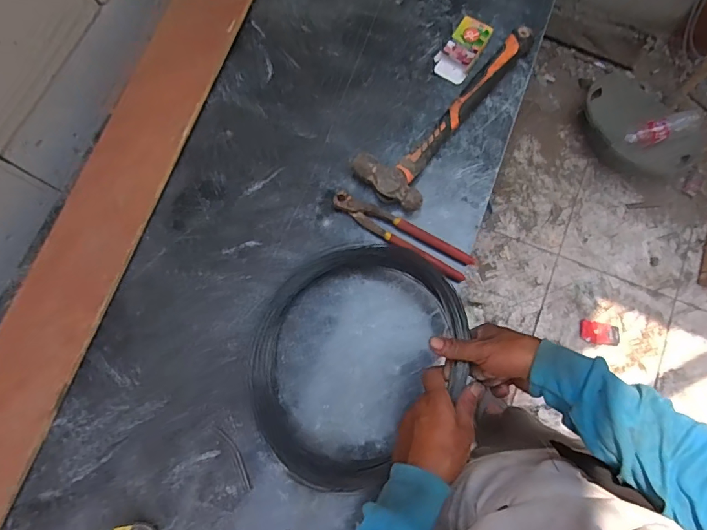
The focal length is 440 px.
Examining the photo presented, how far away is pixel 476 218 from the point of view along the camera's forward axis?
0.64 m

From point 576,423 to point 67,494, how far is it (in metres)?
0.63

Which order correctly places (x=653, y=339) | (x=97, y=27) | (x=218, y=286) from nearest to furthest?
(x=218, y=286) < (x=97, y=27) < (x=653, y=339)

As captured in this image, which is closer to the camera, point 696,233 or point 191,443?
point 191,443

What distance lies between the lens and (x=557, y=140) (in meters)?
1.45

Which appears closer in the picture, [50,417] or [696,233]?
[50,417]

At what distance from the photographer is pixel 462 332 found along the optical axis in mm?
487

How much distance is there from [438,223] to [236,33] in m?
0.46

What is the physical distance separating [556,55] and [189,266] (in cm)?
148.5

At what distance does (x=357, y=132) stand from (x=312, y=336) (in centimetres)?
32.2

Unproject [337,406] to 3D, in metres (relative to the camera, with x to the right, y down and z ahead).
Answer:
(-0.020, 0.192, 0.603)

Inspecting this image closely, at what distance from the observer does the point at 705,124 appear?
1395mm

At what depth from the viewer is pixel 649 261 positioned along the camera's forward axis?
4.399ft

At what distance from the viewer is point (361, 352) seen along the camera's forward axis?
0.61 metres

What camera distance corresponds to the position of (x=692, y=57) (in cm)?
138.3

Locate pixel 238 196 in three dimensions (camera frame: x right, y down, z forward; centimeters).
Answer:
(-17.2, -10.5, 69.2)

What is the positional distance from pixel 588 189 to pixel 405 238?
1075 millimetres

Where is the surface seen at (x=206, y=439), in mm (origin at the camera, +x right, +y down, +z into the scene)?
(-193, 232, 611)

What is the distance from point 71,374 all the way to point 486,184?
2.101 ft

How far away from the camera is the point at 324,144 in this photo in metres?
0.70

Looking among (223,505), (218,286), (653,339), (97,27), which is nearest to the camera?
(223,505)

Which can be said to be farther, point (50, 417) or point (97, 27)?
point (97, 27)

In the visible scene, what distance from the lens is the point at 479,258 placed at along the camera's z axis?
1415 millimetres
